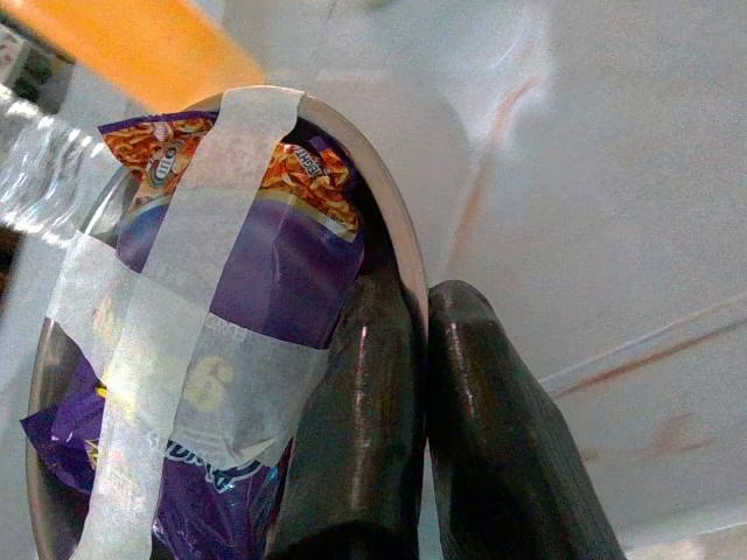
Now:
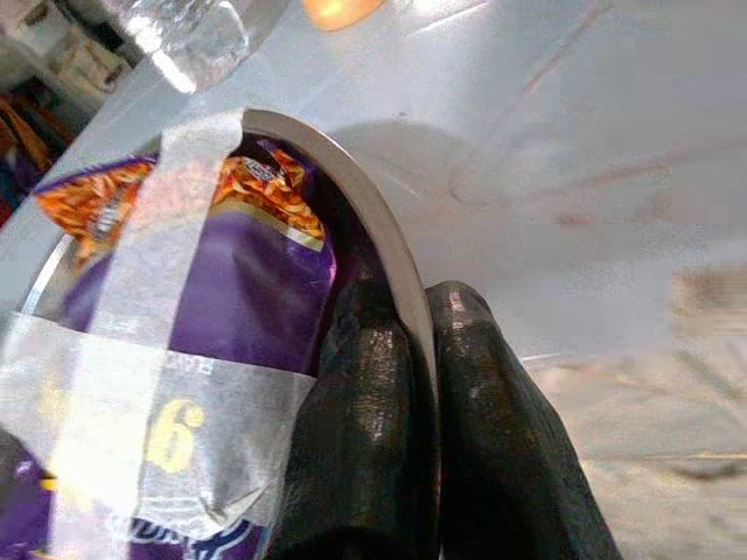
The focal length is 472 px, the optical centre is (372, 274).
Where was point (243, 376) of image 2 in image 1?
moved
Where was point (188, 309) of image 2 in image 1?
moved
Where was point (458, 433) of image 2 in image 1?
on the gripper
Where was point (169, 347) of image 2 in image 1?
moved
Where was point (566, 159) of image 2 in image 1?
hidden
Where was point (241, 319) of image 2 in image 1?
moved
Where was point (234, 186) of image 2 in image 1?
moved
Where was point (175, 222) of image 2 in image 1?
moved
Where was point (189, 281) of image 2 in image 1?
moved
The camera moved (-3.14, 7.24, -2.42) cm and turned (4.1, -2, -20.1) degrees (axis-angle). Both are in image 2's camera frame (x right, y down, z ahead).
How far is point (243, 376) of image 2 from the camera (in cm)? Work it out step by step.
In image 1: it moved, so can't triangulate
Depth by eye ≈ 9.6 cm
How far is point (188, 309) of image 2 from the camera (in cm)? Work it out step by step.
In image 1: it moved, so can't triangulate
Depth by eye ≈ 10.3 cm
